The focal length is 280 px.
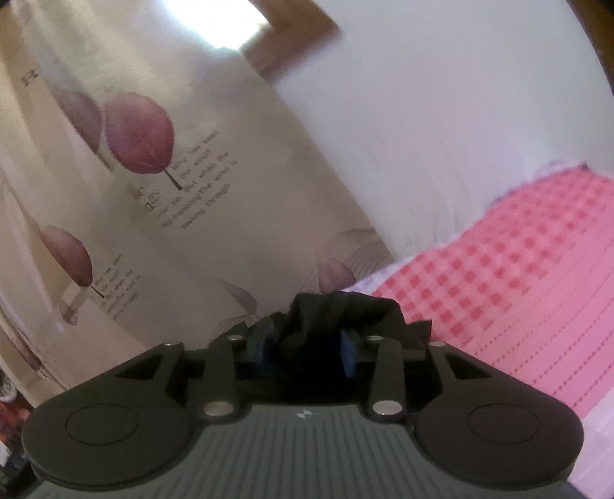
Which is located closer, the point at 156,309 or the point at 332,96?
the point at 332,96

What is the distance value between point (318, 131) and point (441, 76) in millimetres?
187

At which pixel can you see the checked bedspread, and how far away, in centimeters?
(518, 288), 22.3 centimeters

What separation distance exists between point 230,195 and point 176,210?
0.251ft

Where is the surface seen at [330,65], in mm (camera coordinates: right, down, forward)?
(37, -239, 297)

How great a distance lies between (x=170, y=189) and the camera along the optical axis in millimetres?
333

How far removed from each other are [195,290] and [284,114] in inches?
11.99

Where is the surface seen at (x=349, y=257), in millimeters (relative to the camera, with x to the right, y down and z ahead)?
(70, 2, 406)

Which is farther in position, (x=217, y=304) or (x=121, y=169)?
(x=217, y=304)

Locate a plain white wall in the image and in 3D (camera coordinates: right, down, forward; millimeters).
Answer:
(461, 114), at (216, -191, 304)

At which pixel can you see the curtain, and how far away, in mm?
[152,192], 330 mm

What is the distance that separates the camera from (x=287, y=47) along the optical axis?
0.927 feet

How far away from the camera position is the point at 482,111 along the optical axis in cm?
29.5

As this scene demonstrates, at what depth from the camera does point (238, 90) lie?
30.0 centimetres

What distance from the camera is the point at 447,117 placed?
310 millimetres

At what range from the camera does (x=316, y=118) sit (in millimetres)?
331

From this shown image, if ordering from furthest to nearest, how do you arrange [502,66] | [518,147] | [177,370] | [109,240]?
[109,240] > [518,147] > [502,66] > [177,370]

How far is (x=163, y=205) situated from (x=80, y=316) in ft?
1.52

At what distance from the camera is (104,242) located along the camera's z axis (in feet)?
1.29

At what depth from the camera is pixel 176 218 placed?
1.158 feet
